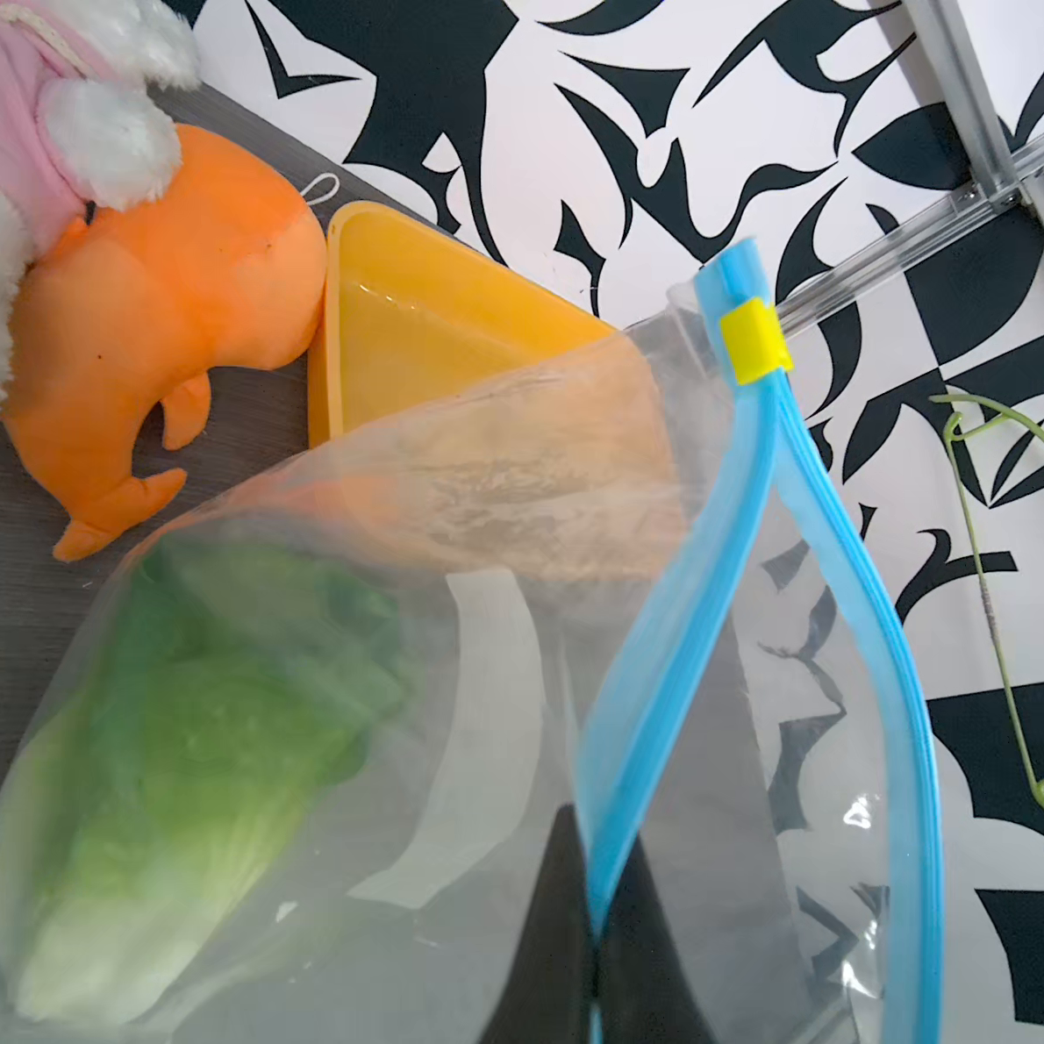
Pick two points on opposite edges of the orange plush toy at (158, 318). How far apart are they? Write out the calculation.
True size ≈ 18.8 cm
Edges: (26, 468), (284, 178)
Size in pixels = √((284 − 26)² + (468 − 178)²) = 388 px
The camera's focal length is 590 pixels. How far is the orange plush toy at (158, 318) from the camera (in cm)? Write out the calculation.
Distance = focal length × true size / size in pixels = 590 × 18.8 / 388 = 28.6 cm
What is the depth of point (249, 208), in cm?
31.0
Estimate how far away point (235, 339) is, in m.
0.323
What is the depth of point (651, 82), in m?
0.502
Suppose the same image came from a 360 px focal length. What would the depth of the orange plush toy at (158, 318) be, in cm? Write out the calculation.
Distance = focal length × true size / size in pixels = 360 × 18.8 / 388 = 17.4 cm
